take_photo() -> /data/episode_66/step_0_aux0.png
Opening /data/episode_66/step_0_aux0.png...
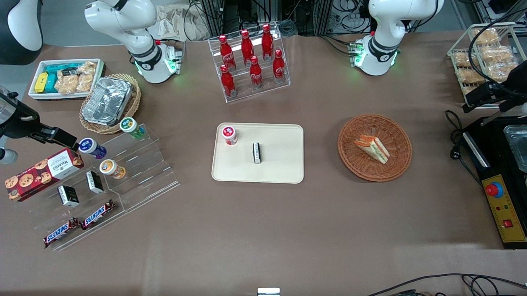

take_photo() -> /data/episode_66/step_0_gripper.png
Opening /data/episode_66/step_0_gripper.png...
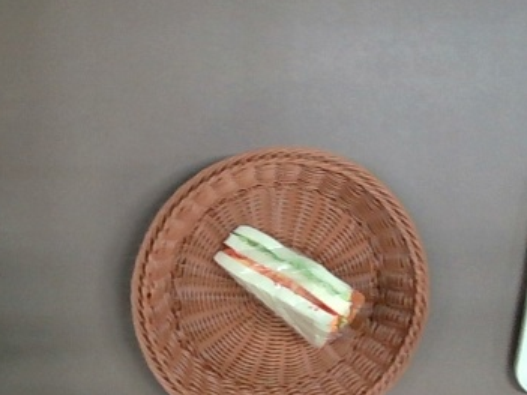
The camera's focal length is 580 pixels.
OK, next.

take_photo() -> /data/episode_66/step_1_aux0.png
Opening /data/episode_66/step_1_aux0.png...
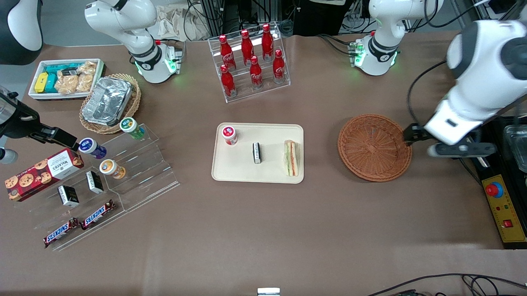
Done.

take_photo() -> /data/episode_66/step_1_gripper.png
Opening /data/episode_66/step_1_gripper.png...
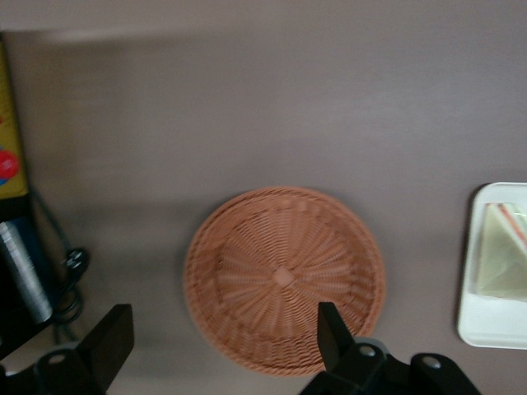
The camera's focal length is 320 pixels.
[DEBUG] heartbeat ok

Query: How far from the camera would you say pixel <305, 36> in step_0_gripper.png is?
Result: It's roughly 23.8 inches from the lens.
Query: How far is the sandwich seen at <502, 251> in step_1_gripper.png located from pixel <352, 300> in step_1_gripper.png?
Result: They're about 9.6 inches apart.
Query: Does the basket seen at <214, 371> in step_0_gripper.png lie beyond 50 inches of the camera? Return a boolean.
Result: false
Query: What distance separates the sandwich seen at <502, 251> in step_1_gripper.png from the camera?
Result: About 19.4 inches.
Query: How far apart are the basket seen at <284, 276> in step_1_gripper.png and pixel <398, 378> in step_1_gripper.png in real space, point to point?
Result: Just about 16.6 inches.
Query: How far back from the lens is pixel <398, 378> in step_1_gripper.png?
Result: Around 3.9 inches.
